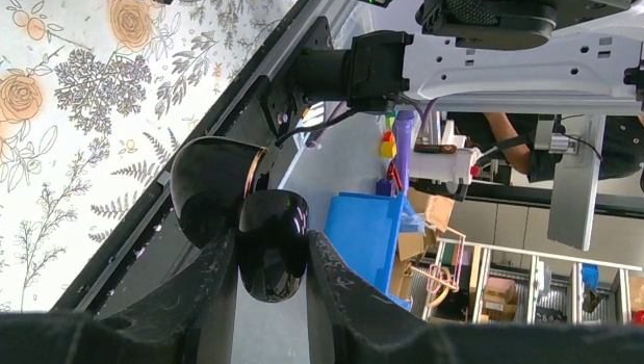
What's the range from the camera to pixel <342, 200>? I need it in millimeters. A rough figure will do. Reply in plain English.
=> Pixel <342, 200> has a depth from the camera of 704 mm.
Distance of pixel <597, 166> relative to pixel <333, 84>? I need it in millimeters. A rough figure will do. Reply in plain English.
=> distance from pixel <333, 84> to pixel <597, 166> is roughly 715 mm
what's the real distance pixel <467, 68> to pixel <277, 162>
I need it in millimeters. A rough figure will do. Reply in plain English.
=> In the real scene, pixel <467, 68> and pixel <277, 162> are separated by 228 mm, point to point.
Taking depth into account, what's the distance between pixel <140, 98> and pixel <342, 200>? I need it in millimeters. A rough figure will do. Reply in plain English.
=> The actual distance between pixel <140, 98> and pixel <342, 200> is close to 420 mm.
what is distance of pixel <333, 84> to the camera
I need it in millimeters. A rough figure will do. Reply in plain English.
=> Measured from the camera, pixel <333, 84> is 534 mm away.
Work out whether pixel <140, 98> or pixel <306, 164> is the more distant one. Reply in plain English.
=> Out of pixel <140, 98> and pixel <306, 164>, the one further from the camera is pixel <306, 164>.
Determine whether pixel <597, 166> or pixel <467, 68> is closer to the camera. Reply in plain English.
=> Comparing how far pixel <597, 166> and pixel <467, 68> are from the camera, the nearer is pixel <467, 68>.
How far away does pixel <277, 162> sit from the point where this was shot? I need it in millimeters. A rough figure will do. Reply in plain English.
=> Measured from the camera, pixel <277, 162> is 530 mm away.
